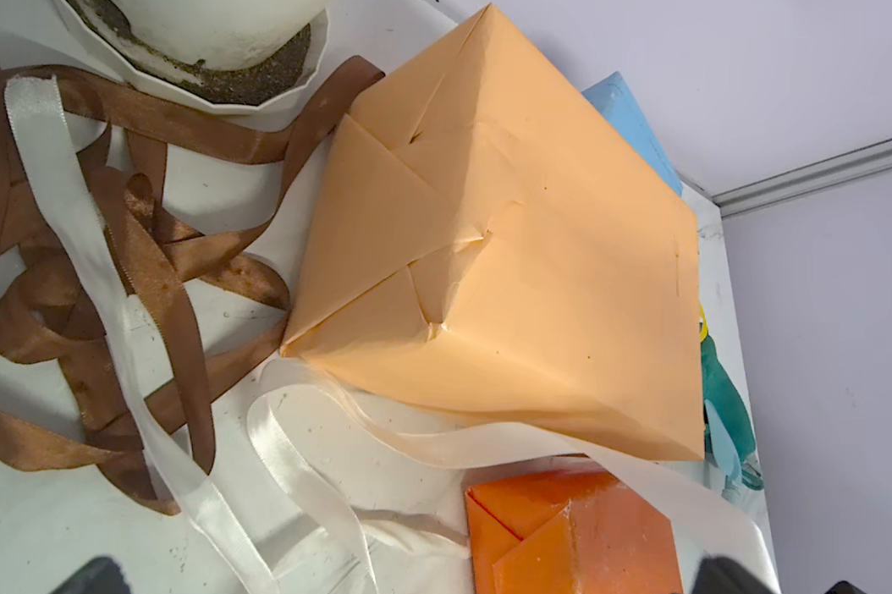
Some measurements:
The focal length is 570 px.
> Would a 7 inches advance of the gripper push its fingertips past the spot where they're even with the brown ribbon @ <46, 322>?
Yes
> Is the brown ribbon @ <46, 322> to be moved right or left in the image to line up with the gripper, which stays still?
right
